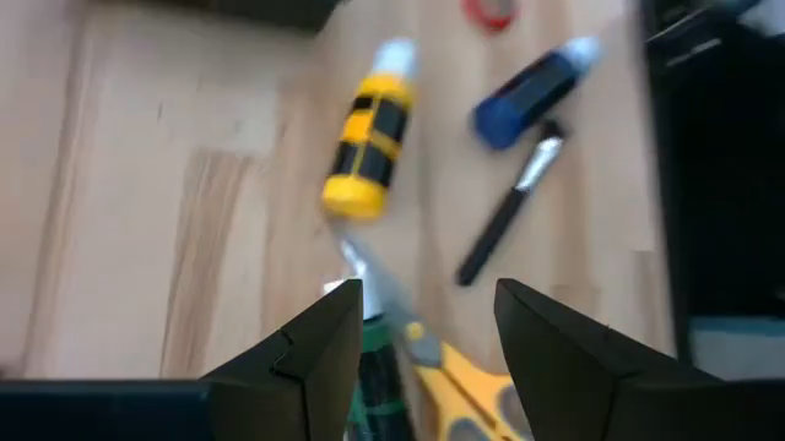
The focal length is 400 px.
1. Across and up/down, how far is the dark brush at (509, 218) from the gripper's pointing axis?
6.0 cm to the right; 2.6 cm down
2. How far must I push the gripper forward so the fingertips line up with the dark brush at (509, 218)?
approximately 13.7 cm
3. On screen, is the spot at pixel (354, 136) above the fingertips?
yep
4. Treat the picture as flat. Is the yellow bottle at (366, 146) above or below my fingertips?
above
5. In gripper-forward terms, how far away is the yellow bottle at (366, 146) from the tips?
approximately 10.9 cm
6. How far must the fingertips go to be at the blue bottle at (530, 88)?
approximately 18.4 cm
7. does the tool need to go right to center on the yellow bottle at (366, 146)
nope
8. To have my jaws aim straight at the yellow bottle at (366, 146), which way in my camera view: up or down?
up
